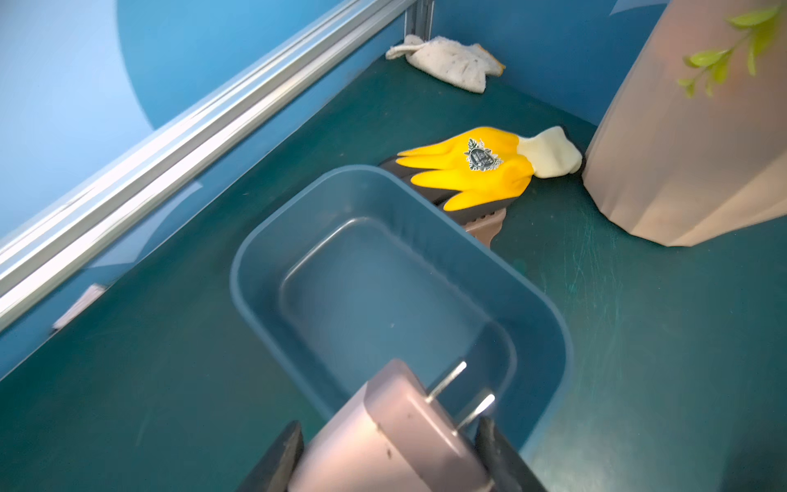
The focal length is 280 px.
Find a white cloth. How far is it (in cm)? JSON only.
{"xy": [446, 64], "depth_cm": 37.4}
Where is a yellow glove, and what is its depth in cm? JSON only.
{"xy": [468, 165], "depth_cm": 28.7}
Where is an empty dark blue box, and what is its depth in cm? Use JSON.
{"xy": [255, 255], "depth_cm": 22.8}
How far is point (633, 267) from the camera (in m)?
0.271
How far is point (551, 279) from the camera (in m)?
0.267
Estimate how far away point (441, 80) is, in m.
0.388
